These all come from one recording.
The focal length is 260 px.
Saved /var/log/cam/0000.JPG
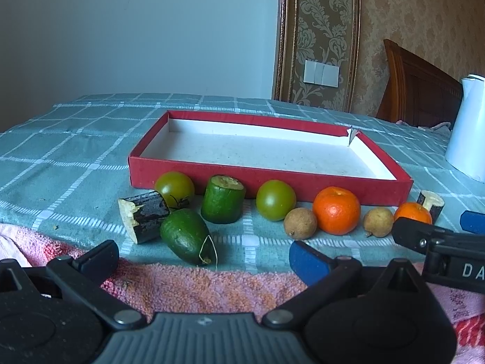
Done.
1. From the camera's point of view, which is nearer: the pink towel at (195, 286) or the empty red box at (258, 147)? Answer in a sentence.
I'd say the pink towel.
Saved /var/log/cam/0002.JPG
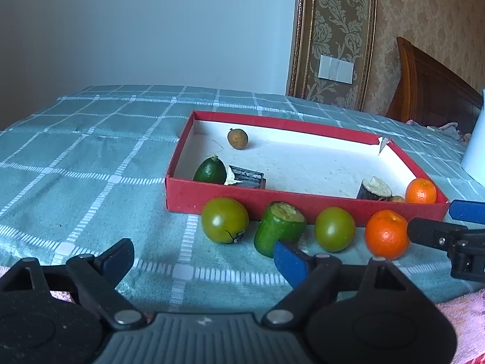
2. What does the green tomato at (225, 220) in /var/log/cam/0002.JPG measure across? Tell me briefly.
Close to 3.4 centimeters.
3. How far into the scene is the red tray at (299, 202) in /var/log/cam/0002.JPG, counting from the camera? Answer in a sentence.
That's 19.2 centimeters.
